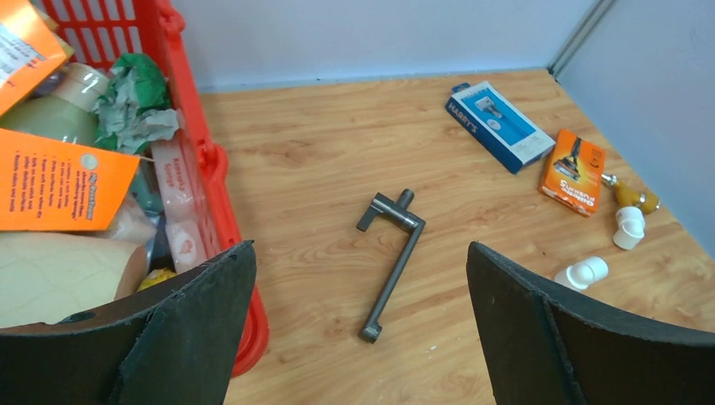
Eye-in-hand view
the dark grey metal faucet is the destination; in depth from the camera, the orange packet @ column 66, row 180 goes farther
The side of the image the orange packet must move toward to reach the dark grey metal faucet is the right.
